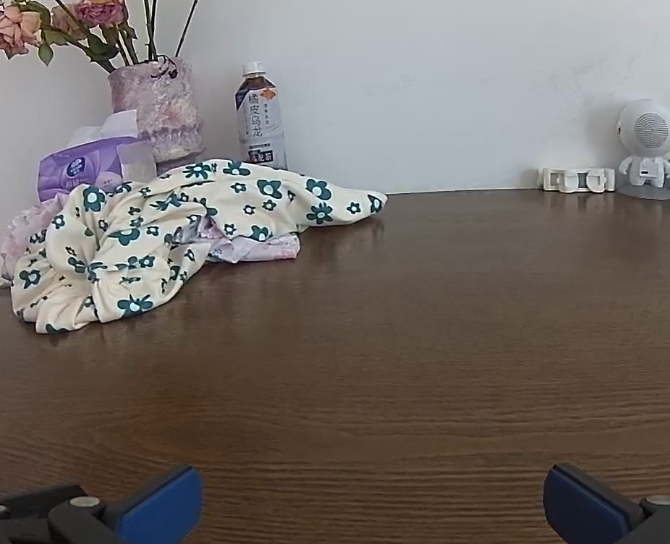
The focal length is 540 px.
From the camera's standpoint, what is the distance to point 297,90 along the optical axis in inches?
30.46

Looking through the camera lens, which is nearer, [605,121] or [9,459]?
[9,459]

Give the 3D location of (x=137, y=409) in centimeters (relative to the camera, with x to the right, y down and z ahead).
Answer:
(-11.4, 7.5, 28.7)

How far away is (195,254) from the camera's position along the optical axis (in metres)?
0.509

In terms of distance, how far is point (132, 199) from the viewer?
0.511m

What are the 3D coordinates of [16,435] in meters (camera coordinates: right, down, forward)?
(-0.193, 0.090, 0.272)

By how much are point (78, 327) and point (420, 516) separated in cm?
34.5

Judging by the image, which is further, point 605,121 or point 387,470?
point 605,121

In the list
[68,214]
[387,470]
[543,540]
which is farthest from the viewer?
[68,214]

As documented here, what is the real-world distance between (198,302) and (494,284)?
238mm

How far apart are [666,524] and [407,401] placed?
197 millimetres

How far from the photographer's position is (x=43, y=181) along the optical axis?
2.092 ft

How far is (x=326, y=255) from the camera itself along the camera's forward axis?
51.7cm

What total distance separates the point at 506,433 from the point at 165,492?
16.7 cm

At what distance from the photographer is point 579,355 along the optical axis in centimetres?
28.1

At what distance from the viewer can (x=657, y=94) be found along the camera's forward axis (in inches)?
25.60

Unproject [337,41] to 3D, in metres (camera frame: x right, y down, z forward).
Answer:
(-0.001, -0.336, 0.738)

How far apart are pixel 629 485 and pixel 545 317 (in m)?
0.164

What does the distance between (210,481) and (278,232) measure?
373 millimetres

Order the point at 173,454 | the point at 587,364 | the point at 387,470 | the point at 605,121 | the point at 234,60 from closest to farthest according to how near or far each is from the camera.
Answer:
the point at 387,470 < the point at 173,454 < the point at 587,364 < the point at 605,121 < the point at 234,60

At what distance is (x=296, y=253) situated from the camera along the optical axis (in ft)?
1.705

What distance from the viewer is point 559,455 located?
8.07 inches

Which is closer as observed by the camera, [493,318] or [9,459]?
[9,459]
